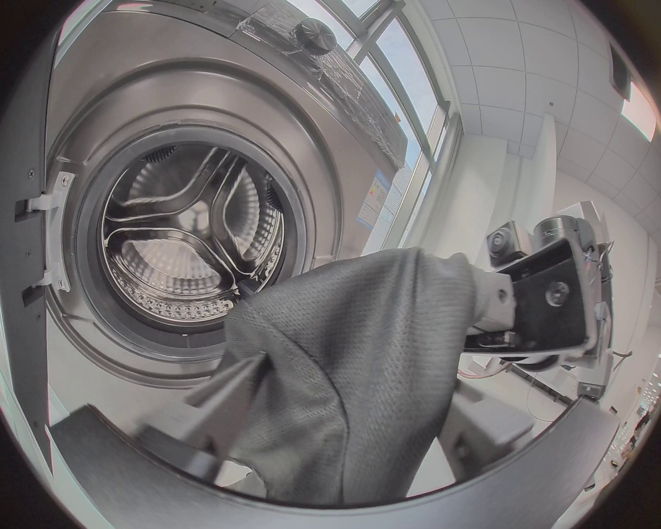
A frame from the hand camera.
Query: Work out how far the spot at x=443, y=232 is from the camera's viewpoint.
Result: I'd say 209.0cm.
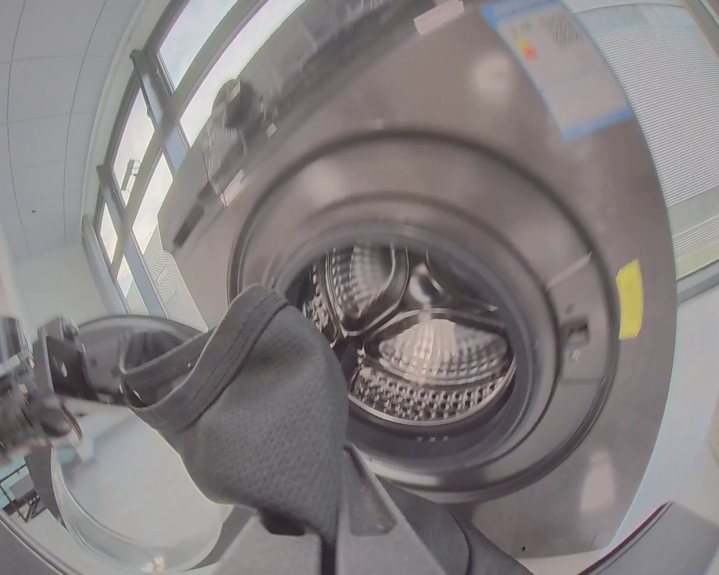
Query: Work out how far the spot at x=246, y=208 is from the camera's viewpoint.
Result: I'd say 25.7cm.
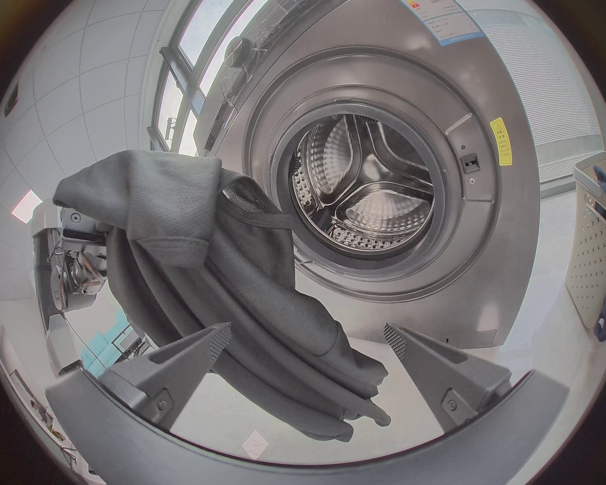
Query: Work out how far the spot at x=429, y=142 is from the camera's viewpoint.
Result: I'd say 14.4cm.
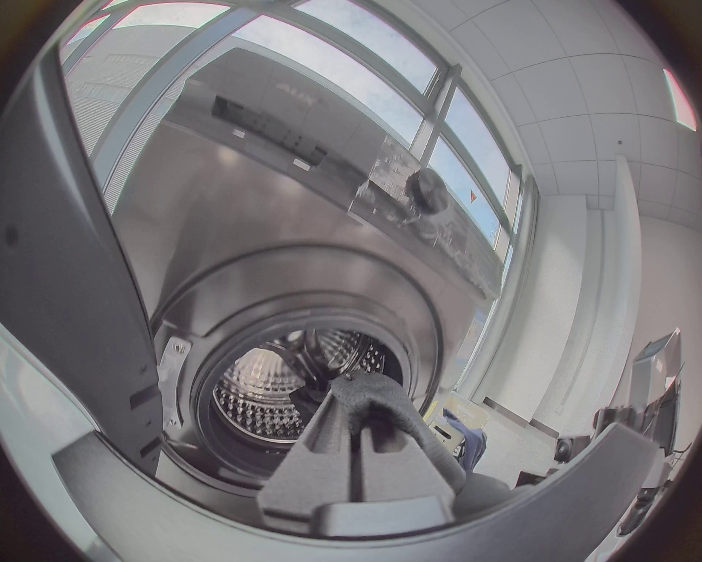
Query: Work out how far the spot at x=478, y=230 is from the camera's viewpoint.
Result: I'd say 28.5cm.
